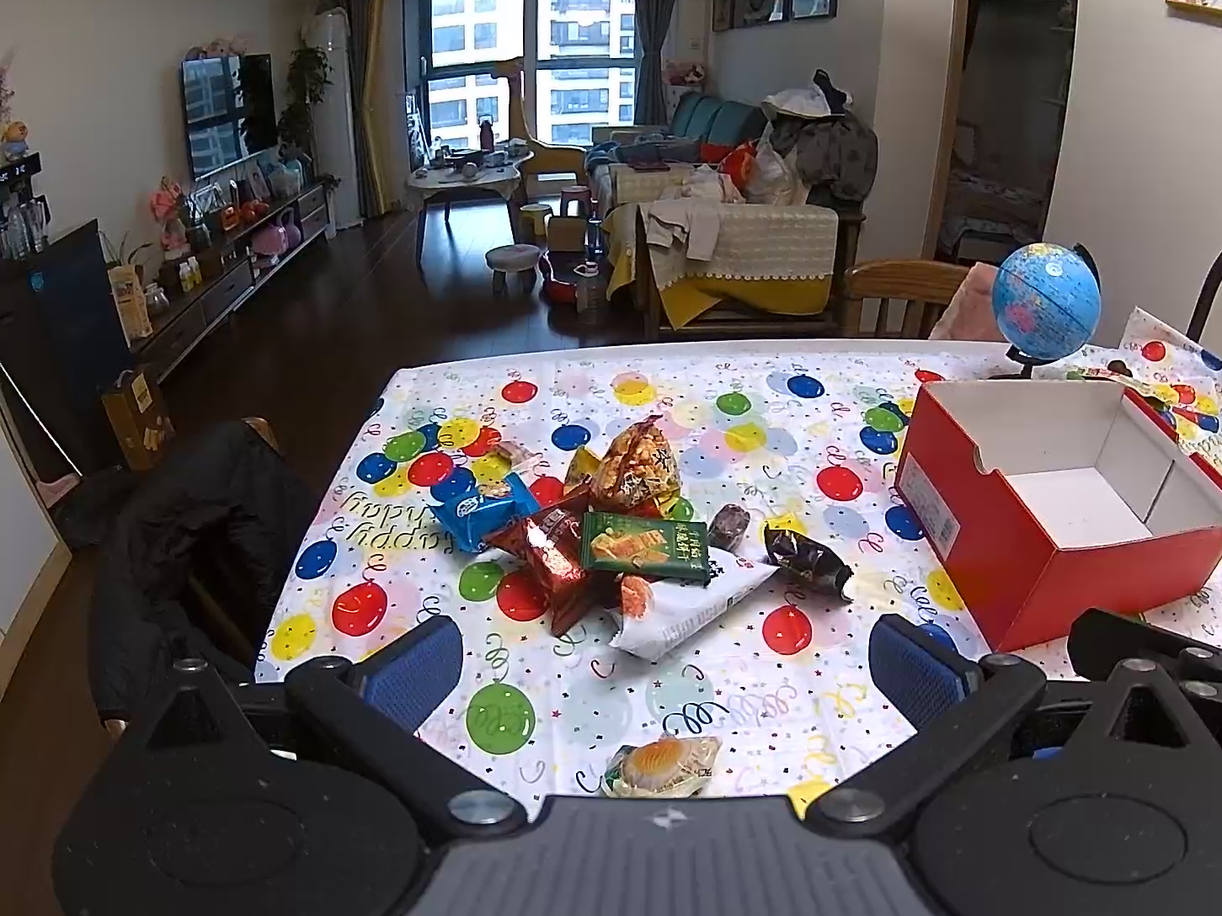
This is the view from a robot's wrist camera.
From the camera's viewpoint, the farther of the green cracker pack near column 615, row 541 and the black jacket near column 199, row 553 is the black jacket.
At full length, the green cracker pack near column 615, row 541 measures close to 86 millimeters.
